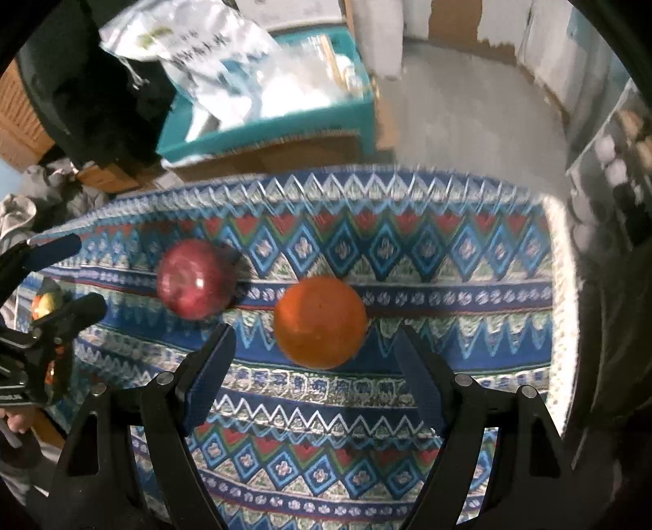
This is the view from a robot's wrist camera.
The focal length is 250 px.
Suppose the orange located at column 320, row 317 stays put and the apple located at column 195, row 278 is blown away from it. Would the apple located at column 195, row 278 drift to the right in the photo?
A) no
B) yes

A

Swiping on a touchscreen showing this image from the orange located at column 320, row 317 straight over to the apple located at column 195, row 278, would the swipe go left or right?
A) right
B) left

B

